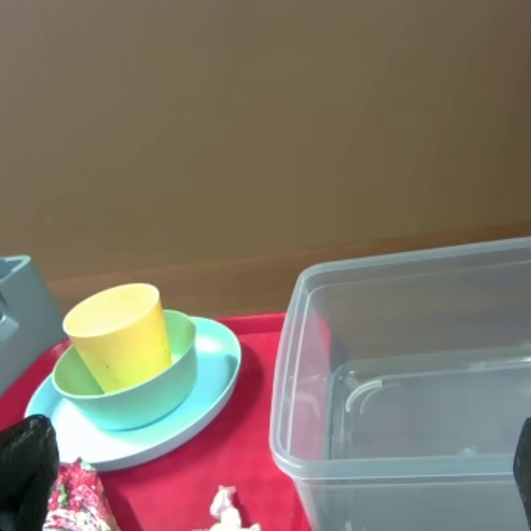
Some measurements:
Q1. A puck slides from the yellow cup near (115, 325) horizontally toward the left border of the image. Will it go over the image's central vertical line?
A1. no

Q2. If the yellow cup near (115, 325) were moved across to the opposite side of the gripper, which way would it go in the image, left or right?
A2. right

